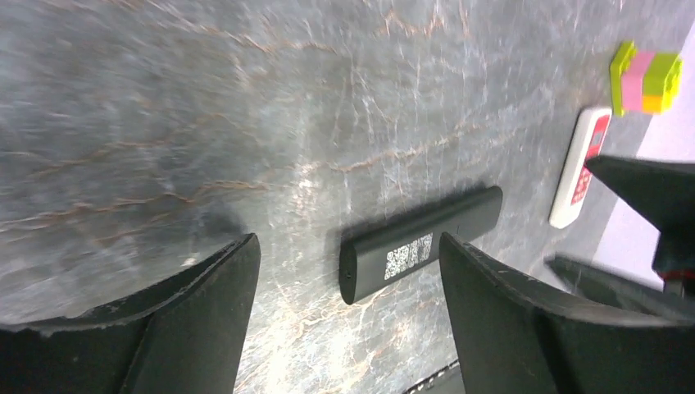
The z-distance from the camera to pixel (140,48) is 4.2 inches.
The distance separating pixel (140,48) and pixel (363,222) is roughly 5.1 inches.
Relative to the camera, pixel (396,333) sits at a depth of 10.4 inches.
Looking at pixel (465,322) and pixel (292,201), the camera sits closer to pixel (465,322).
Pixel (363,222) lies at roughly 7.8 inches from the camera.
The distance of pixel (465,322) from pixel (292,201) is about 3.5 inches.
Of the two, pixel (147,167) and pixel (564,336), the one nearest the camera is pixel (564,336).
